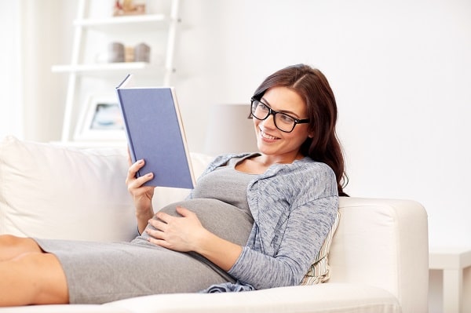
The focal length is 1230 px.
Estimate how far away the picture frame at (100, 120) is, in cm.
482.2
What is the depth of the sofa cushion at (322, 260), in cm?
292.1
